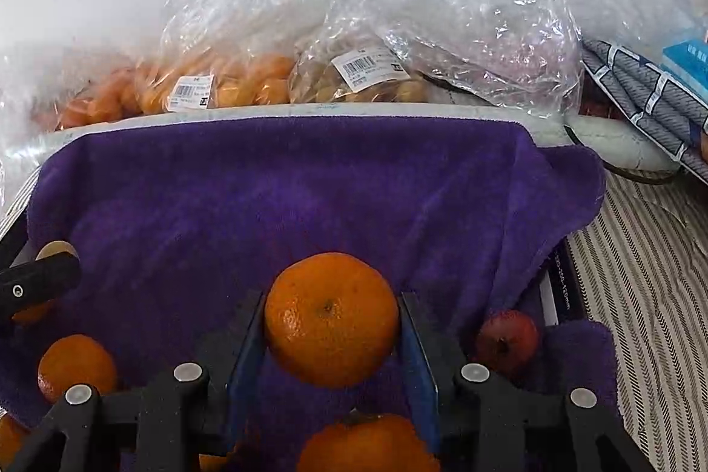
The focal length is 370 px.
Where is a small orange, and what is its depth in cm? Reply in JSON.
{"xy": [332, 309], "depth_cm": 10.0}
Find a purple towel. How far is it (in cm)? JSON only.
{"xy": [177, 219], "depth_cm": 21.7}
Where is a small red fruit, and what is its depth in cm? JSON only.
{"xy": [507, 339], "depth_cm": 11.7}
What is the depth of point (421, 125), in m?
0.208
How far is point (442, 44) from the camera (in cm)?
23.0
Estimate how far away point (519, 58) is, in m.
0.207
